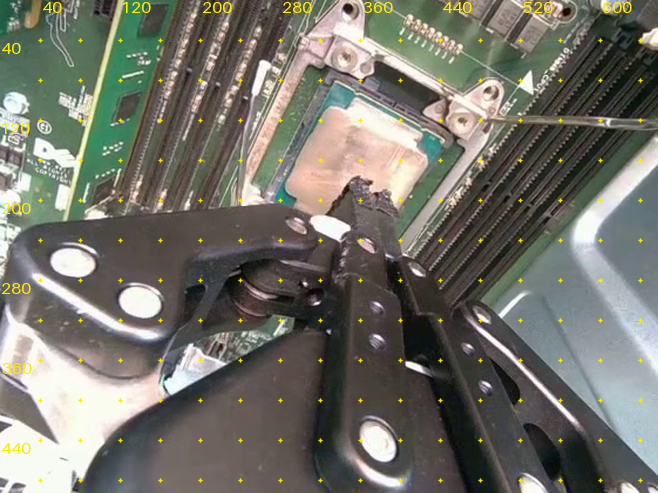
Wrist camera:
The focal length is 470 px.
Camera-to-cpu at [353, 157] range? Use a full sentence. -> Looking through the camera, the cpu at [353, 157] is about 0.168 m away.
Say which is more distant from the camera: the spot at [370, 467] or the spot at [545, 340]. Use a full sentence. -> Between the spot at [370, 467] and the spot at [545, 340], the more distant from the lens is the spot at [545, 340].
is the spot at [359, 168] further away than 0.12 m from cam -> Yes.
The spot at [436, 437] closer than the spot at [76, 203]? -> Yes.
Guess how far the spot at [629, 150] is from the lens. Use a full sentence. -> The depth at the spot at [629, 150] is 0.173 m.
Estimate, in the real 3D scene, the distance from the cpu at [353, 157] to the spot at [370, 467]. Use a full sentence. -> Measured point to point, the cpu at [353, 157] and the spot at [370, 467] are 0.125 m apart.
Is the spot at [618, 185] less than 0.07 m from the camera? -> No.
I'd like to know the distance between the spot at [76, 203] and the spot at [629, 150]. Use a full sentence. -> The segment joining the spot at [76, 203] and the spot at [629, 150] has a length of 0.200 m.
